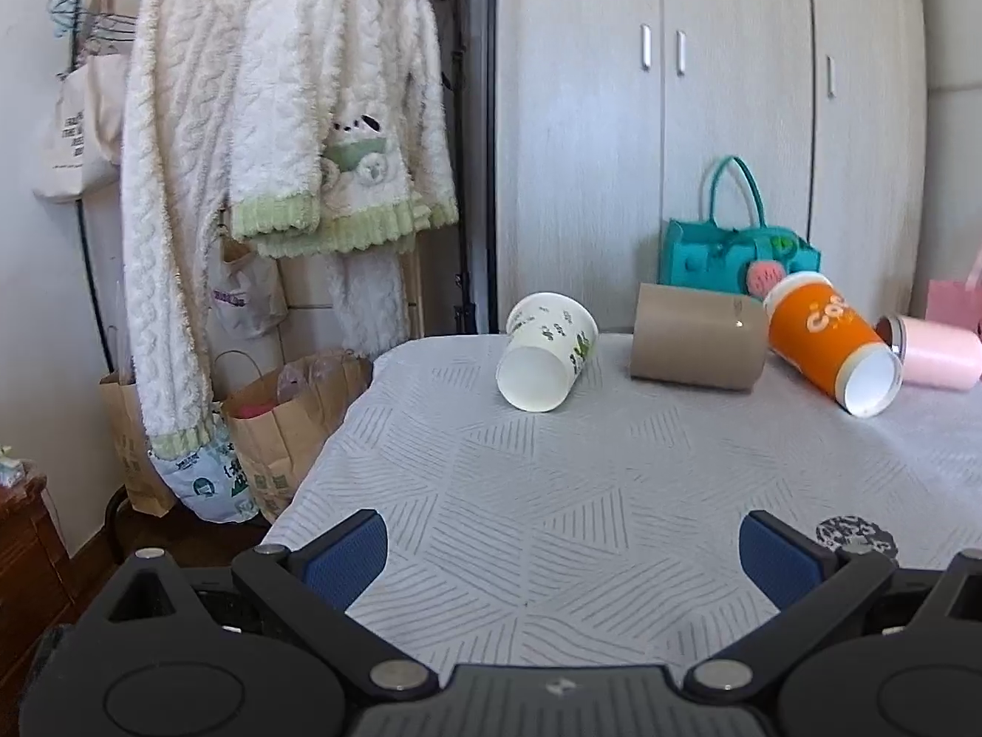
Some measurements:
From the camera's perspective, is 'to the left of the pink cup at <938, 355>' a wrong description of where the tan cup at <700, 338> is? no
To bring the pink cup at <938, 355> to the middle of the view, should the image content be dragged right or left? left
